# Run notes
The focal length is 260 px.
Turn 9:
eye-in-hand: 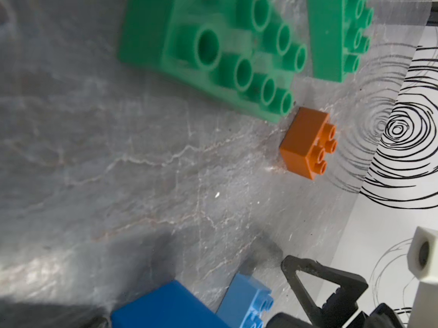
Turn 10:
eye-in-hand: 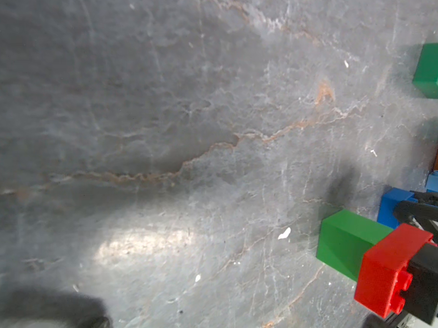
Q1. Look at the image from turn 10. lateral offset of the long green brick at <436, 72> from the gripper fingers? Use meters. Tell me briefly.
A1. Should be 0.171 meters right.

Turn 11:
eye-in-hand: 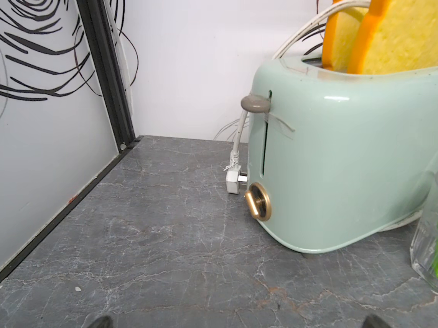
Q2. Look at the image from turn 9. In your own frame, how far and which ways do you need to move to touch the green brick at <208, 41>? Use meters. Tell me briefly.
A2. Should be 0.007 meters left, 0.088 meters up and 0.008 meters forward.

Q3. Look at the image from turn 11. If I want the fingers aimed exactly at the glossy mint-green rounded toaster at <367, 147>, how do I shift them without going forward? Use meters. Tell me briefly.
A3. Move the gripper 0.105 meters right and 0.019 meters up.

